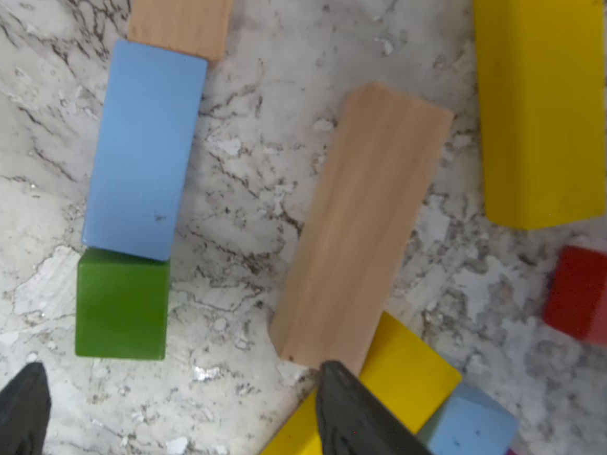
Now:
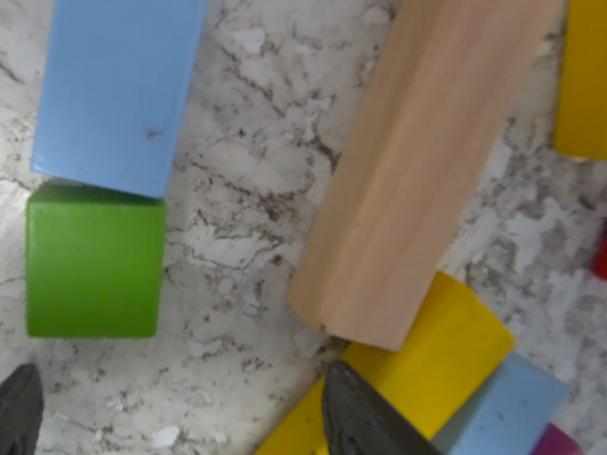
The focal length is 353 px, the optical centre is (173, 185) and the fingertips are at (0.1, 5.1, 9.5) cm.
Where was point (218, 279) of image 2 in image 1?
[214, 318]
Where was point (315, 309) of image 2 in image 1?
[285, 344]
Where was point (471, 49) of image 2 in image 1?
[387, 152]
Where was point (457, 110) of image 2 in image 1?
[382, 194]
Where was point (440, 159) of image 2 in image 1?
[373, 230]
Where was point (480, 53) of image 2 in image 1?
[394, 154]
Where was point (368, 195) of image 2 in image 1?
[318, 257]
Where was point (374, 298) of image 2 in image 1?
[332, 335]
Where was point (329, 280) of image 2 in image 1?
[294, 321]
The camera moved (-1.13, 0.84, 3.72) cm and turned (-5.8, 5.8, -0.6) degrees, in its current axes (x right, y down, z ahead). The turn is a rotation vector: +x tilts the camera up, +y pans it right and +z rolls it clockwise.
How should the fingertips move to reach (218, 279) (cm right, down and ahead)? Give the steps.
Same point in image 1: (214, 318)
Lens distortion: small
With the camera's turn undone = (214, 318) rotated by (5.8, -5.8, 0.6) degrees = (176, 278)
Disparity in x = 176 - 218 = -42 px
Pixels from centre = 176 - 173 = 3 px
Depth = (focal length * move right - pixels from centre * move ahead) / disparity = (353 * (-1.13) - 3 * 3.72) / (-42) = (-398.89 - 11.16) / (-42) = -410.05 / (-42) = 9.8 cm
Right of the camera: about 1.3 cm
Down from the camera: about 2.4 cm
From the fingertips = (right, down, depth) - fingertips = (1.3, 2.4, 9.8) - (0.1, 5.1, 9.5) = (1.2, -2.7, 0.3) cm
Between the fingers? no
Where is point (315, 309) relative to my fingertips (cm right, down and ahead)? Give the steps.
Same point in image 1: (285, 344)
Lens distortion: small
With the camera's turn undone = (285, 344) rotated by (5.8, -5.8, 0.6) degrees = (242, 300)
Disparity in x = 242 - 315 = -73 px
Pixels from centre = 242 - 173 = 69 px
Depth = (focal length * move right - pixels from centre * move ahead) / disparity = (353 * (-1.13) - 69 * 3.72) / (-73) = (-398.89 - 256.68) / (-73) = -655.57 / (-73) = 9.0 cm
Right of the camera: about 3.6 cm
Down from the camera: about 2.9 cm
From the fingertips = (right, down, depth) - fingertips = (3.6, 2.9, 9.0) - (0.1, 5.1, 9.5) = (3.5, -2.2, -0.5) cm
Between the fingers? no
